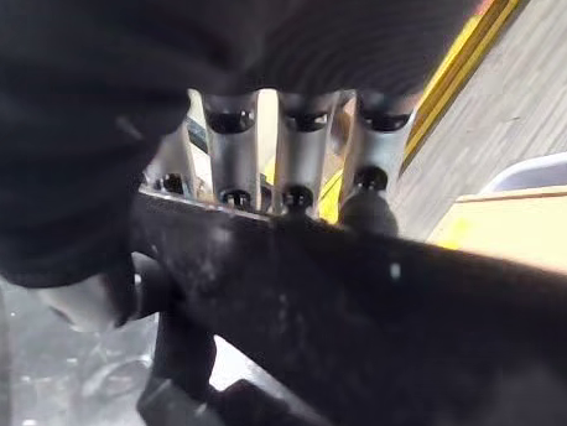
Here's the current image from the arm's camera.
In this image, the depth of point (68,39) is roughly 1.8 inches.
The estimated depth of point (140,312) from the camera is 4.3 inches.
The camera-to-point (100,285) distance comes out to 3.3 inches.
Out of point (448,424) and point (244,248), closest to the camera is point (448,424).
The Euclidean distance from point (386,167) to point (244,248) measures 2.9 inches.
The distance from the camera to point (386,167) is 5.7 inches.
